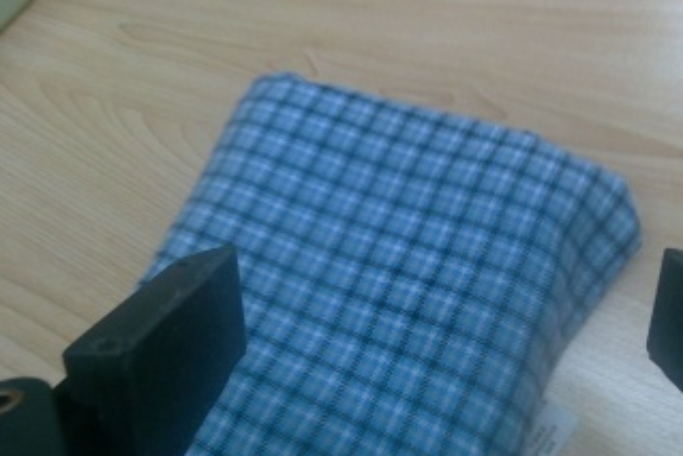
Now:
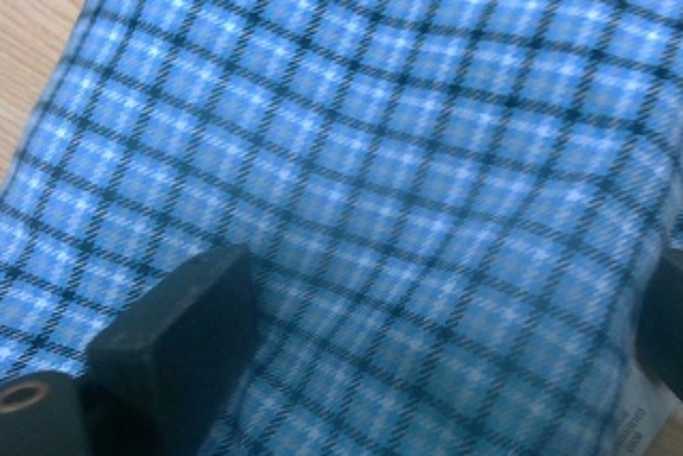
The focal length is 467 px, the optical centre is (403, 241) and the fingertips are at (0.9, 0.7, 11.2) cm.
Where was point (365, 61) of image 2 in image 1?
[373, 190]
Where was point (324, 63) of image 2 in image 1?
[348, 192]
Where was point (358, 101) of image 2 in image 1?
[368, 213]
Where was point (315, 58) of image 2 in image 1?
[343, 189]
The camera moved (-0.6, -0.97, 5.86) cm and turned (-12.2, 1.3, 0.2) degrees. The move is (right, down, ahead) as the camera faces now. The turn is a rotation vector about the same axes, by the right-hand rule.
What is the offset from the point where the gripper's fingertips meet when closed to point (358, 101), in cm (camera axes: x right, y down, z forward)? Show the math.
In image 1: (368, 213)
Lens distortion: small
With the camera's turn undone = (368, 213) rotated by (12.2, -1.3, -0.2) degrees = (356, 110)
Parallax in y = 110 - 101 = 9 px, too small to triangulate
Depth by eye ≈ 11.9 cm
Right of the camera = (x - centre x) * depth / focal length = (358 - 403) * 11.9 / 467 = -1.1 cm
Down from the camera = (y - centre y) * depth / focal length = (101 - 241) * 11.9 / 467 = -3.6 cm
Offset = (right, down, depth) - fingertips = (-1.1, -3.6, 11.9) - (0.9, 0.7, 11.2) = (-2.0, -4.3, 0.7) cm
If I closed now, would that point be between the fingertips? no
